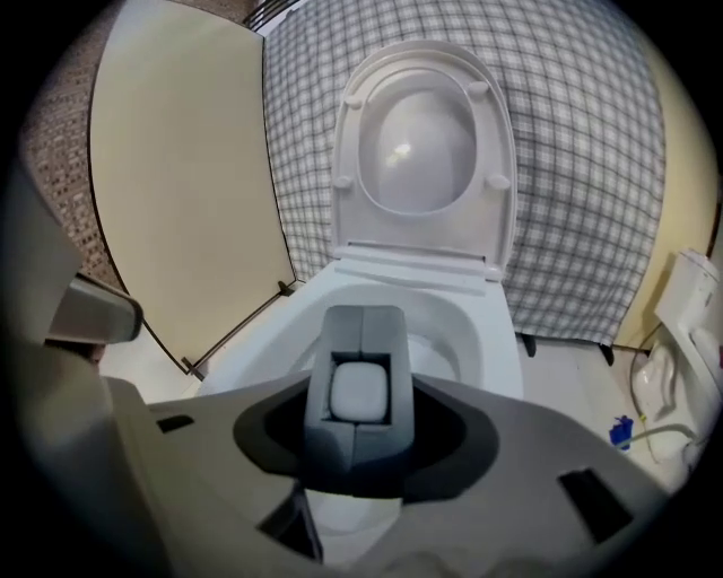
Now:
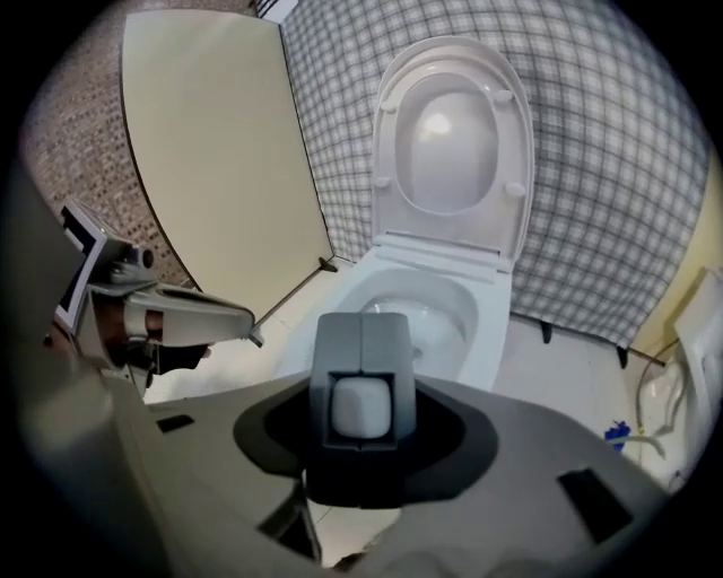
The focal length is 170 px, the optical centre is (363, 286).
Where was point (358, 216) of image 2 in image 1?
[321, 235]
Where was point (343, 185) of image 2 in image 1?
[306, 202]
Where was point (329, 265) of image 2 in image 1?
[289, 290]
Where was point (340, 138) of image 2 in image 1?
[305, 151]
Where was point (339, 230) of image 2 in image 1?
[301, 252]
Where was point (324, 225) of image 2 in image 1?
[285, 245]
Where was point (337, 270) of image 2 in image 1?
[294, 292]
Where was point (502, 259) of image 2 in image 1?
[488, 265]
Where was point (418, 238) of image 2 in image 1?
[387, 248]
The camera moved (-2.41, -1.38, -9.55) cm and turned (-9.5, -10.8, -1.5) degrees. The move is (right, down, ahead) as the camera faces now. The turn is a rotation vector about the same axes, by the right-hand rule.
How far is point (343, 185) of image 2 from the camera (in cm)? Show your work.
Same point in image 1: (306, 202)
Lens distortion: too large to triangulate
Depth ≈ 83.1 cm
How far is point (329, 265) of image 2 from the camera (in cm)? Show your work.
Same point in image 1: (289, 290)
Lens distortion: small
Without the rotation = (289, 290) rotated by (9.5, 10.8, 1.5) degrees = (324, 261)
Parallax in x = 324 - 329 = -5 px, too small to triangulate
Depth ≈ 119.8 cm
